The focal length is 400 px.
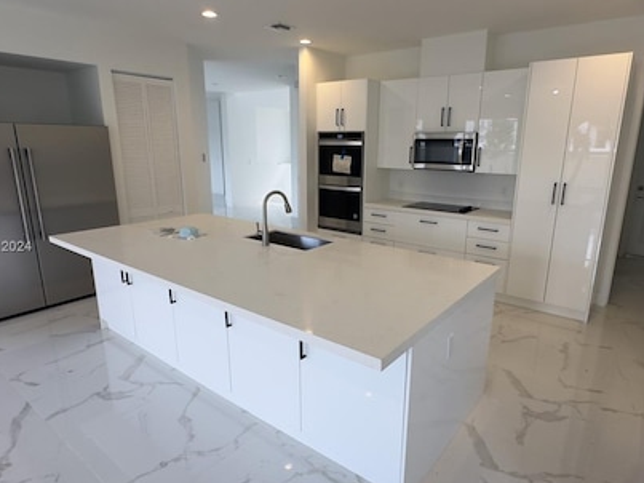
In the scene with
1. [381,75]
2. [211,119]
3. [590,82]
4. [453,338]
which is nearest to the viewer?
[453,338]

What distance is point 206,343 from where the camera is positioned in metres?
2.31

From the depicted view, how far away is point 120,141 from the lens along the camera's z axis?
408 cm

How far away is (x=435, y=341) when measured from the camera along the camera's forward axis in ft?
5.48

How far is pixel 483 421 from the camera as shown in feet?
7.10

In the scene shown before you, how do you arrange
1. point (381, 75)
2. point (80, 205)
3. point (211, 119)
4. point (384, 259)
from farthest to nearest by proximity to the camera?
point (211, 119) > point (381, 75) > point (80, 205) > point (384, 259)

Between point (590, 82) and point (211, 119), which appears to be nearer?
point (590, 82)

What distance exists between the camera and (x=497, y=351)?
292 cm

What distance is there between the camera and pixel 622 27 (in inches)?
127

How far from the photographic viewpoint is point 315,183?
4.83 m

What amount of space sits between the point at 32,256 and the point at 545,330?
438 centimetres

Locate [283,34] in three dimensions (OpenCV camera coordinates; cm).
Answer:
(-36, -200, 396)

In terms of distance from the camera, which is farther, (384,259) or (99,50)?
(99,50)

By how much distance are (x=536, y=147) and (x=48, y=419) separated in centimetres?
388

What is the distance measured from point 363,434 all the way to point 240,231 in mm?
1734

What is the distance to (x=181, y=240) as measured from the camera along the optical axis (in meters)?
2.68

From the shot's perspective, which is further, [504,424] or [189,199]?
[189,199]

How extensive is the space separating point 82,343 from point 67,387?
2.11ft

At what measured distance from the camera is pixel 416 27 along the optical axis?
11.8ft

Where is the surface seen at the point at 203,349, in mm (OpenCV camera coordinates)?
(-676, 623, 2352)

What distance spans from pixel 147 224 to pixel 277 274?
166 centimetres

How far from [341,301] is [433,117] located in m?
2.96

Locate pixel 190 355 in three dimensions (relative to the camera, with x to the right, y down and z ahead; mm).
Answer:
(-784, 690, 2463)
